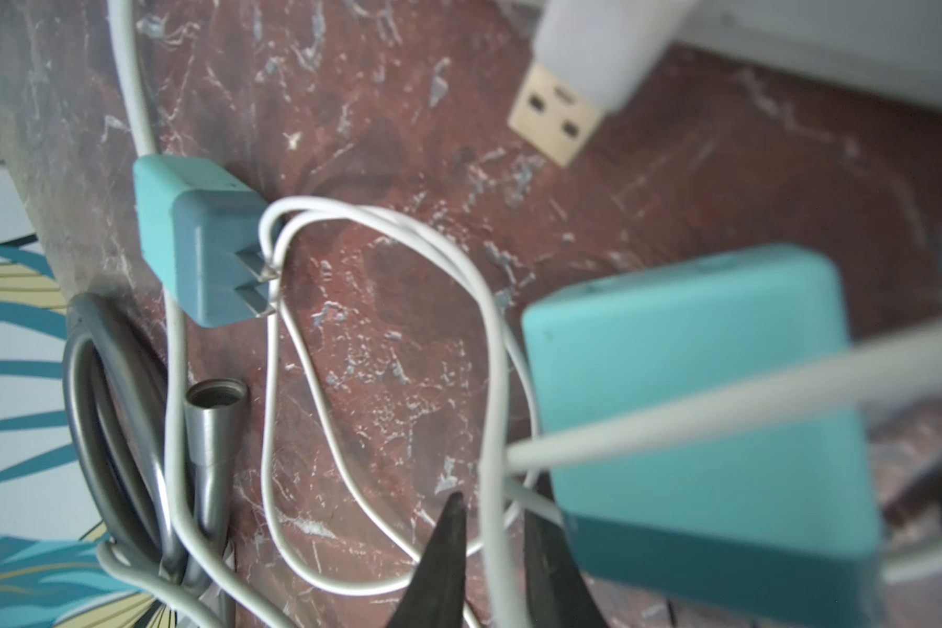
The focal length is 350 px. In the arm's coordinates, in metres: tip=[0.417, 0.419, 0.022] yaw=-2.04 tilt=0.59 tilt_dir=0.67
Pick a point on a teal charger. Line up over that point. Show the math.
Teal charger: at (738, 522)
Spot straight below the gripper: (501, 503)
Gap right in the image ~ 0.049 m
Gap up in the image ~ 0.036 m (measured in the arm's xy plane; from this camera angle, the point appears below the landing spot)
Image right, in the arm's axes = (cos(yaw), sin(yaw)) = (cos(-2.04), sin(-2.04)) = (-0.452, -0.892)
Image up, in the arm's axes = (-sin(yaw), cos(yaw)) = (0.892, -0.452)
Move = gap right * image right + gap up * image up = 0.049 * (-0.452, -0.892) + 0.036 * (0.892, -0.452) = (0.010, -0.060) m
Target = tip + move = (0.417, 0.419) + (0.010, -0.060) = (0.427, 0.359) m
Distance to move = sqrt(0.010**2 + (-0.060)**2) = 0.061 m
Lined up to begin with (within 0.02 m)? 0.061 >= 0.02, so no
